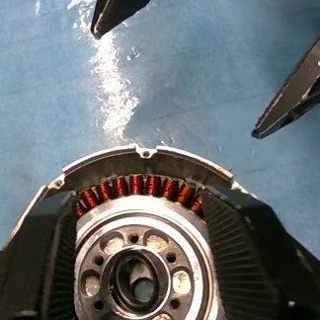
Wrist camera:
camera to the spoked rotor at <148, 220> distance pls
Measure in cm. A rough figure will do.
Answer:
13
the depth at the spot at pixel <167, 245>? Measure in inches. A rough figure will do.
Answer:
5
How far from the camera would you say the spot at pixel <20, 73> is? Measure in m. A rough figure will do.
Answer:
0.20
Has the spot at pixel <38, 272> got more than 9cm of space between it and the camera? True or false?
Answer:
false
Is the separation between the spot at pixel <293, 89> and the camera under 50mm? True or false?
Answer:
false
